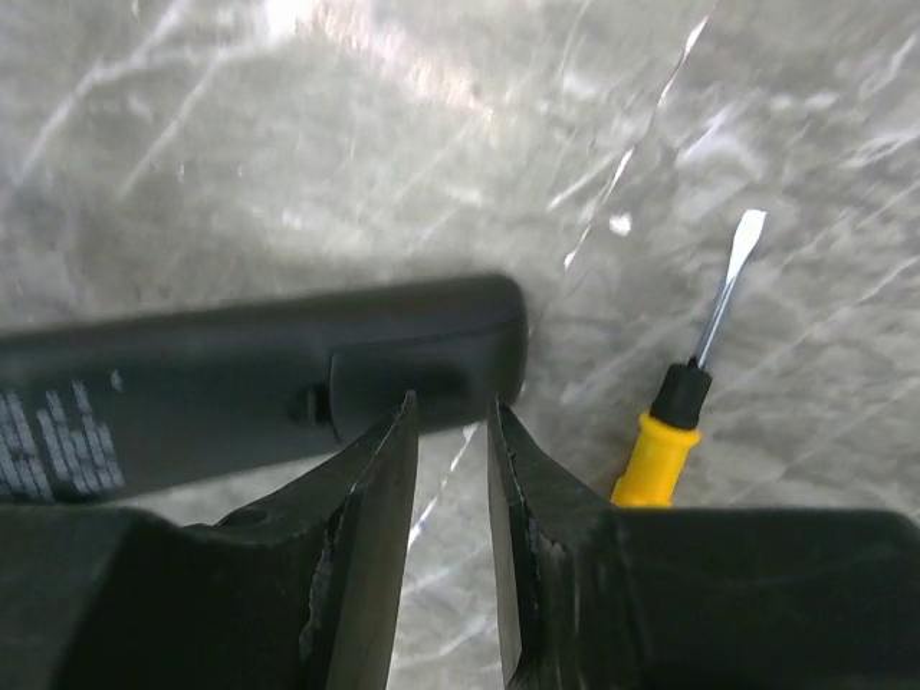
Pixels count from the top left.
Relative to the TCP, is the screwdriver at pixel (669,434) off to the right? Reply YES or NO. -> YES
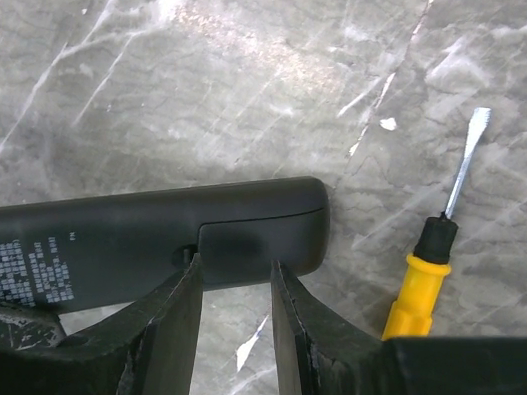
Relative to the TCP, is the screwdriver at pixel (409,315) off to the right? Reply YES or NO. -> YES
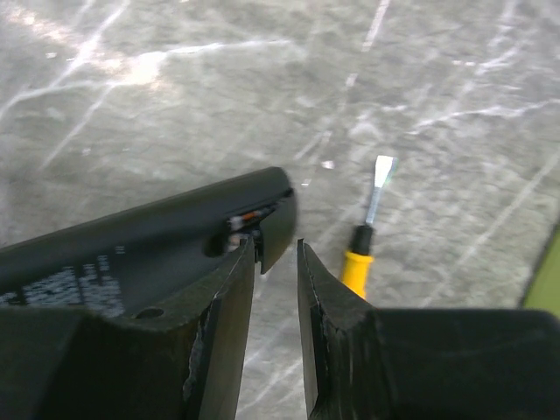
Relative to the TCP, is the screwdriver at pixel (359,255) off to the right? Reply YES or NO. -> YES
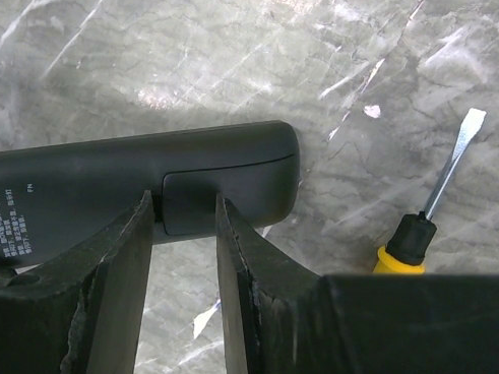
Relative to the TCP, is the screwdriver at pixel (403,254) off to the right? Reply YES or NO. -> YES
